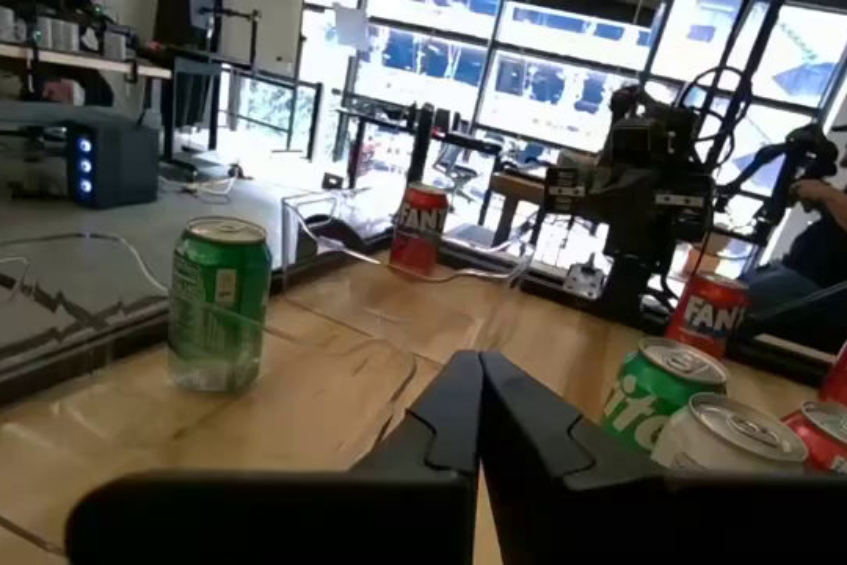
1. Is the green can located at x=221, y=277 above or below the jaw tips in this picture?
above
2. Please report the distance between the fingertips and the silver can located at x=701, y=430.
0.22 metres
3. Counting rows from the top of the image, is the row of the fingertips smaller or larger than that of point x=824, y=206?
larger
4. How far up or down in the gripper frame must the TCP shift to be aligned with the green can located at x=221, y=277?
down by 0.05 metres
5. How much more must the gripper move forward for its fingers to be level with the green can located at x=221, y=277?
0.21 metres
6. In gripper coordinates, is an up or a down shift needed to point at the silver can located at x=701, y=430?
down
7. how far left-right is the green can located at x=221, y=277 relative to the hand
left by 0.14 metres
